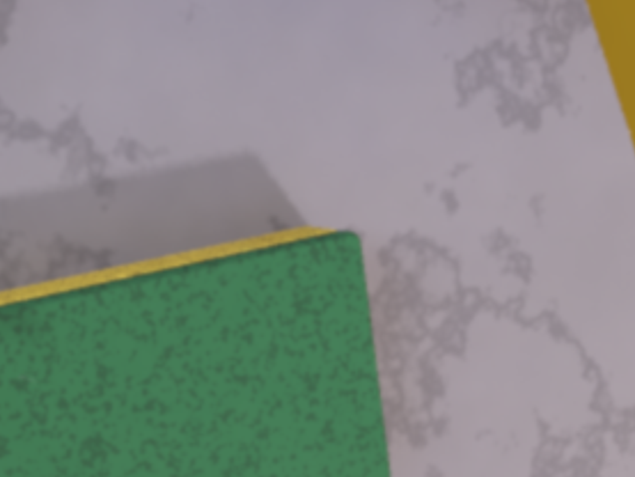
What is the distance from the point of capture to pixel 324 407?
0.617 feet

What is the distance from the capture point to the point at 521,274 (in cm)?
23.9

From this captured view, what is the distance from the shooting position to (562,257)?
0.245 m

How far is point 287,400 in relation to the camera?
7.25 inches

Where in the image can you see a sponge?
(152, 409)

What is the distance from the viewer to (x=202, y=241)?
0.651 ft
